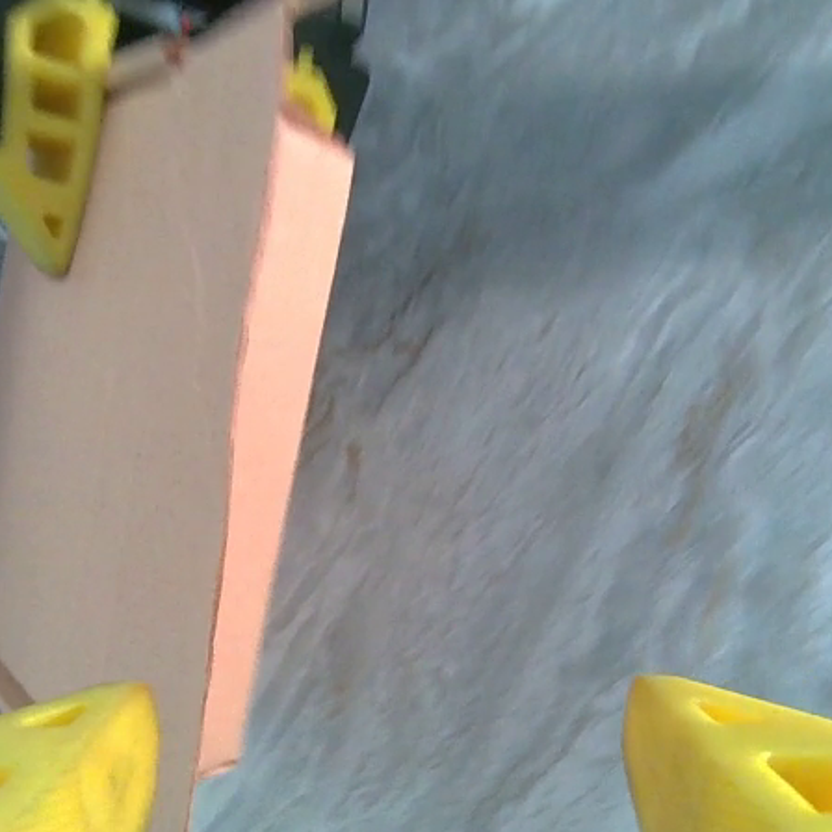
- Tell me whether the jaws would still fall short of the box at (x=127, y=428) once pushed 0.15 m along their axis. Reply YES or NO.
= NO.
- In the wrist camera image, what side-to-side and up-down translation aligns the tool tip with the box at (x=127, y=428), in m? Leave out the unit. Positive means right and down.
= -0.055, -0.009
